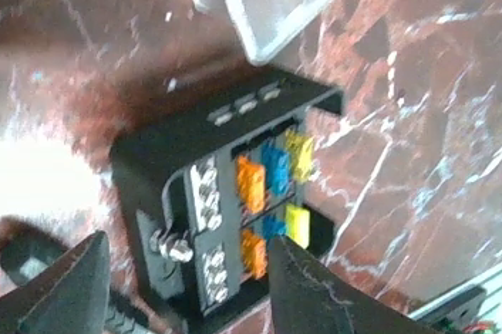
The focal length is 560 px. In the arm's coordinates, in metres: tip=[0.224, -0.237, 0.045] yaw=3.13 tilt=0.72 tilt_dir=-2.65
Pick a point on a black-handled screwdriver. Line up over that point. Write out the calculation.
Black-handled screwdriver: at (29, 252)
Spot straight below the gripper: (74, 159)
Offset right in the picture ≈ -0.025 m
Offset up in the picture ≈ -0.018 m
Picture right, in the arm's axes = (cos(yaw), sin(yaw)) = (cos(3.13), sin(3.13)) = (-1.000, 0.012)
Picture up, in the arm's axes = (-sin(yaw), cos(yaw)) = (-0.012, -1.000)
Move = offset right × picture right + offset up × picture up = -0.025 × (-1.000, 0.012) + (-0.018) × (-0.012, -1.000) = (0.025, 0.018) m
Goal = tip + move = (0.224, -0.237) + (0.025, 0.018) = (0.249, -0.219) m
Distance to move = √(0.025² + 0.018²) = 0.031 m
Lined up to begin with (within 0.02 m)? 0.031 ≥ 0.02, so no
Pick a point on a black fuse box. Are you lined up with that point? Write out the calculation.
Black fuse box: at (209, 178)
Spot straight below the gripper: (74, 159)
Offset right in the picture ≈ 0.036 m
Offset up in the picture ≈ -0.007 m
Picture right, in the arm's axes = (cos(yaw), sin(yaw)) = (cos(3.13), sin(3.13)) = (-1.000, 0.012)
Picture up, in the arm's axes = (-sin(yaw), cos(yaw)) = (-0.012, -1.000)
Move = offset right × picture right + offset up × picture up = 0.036 × (-1.000, 0.012) + (-0.007) × (-0.012, -1.000) = (-0.036, 0.007) m
Goal = tip + move = (0.224, -0.237) + (-0.036, 0.007) = (0.188, -0.230) m
Distance to move = √((-0.036)² + 0.007²) = 0.037 m
Lined up (within 0.02 m)? 0.037 ≥ 0.02, so no
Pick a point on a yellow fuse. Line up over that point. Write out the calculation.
Yellow fuse: at (300, 145)
Spot straight below the gripper: (74, 159)
Offset right in the picture ≈ 0.080 m
Offset up in the picture ≈ -0.009 m (measured parallel to the ground, though from here the point appears above the landing spot)
Picture right, in the arm's axes = (cos(yaw), sin(yaw)) = (cos(3.13), sin(3.13)) = (-1.000, 0.012)
Picture up, in the arm's axes = (-sin(yaw), cos(yaw)) = (-0.012, -1.000)
Move = offset right × picture right + offset up × picture up = 0.080 × (-1.000, 0.012) + (-0.009) × (-0.012, -1.000) = (-0.080, 0.010) m
Goal = tip + move = (0.224, -0.237) + (-0.080, 0.010) = (0.144, -0.227) m
Distance to move = √((-0.080)² + 0.010²) = 0.081 m
Lined up to begin with (within 0.02 m)? 0.081 ≥ 0.02, so no
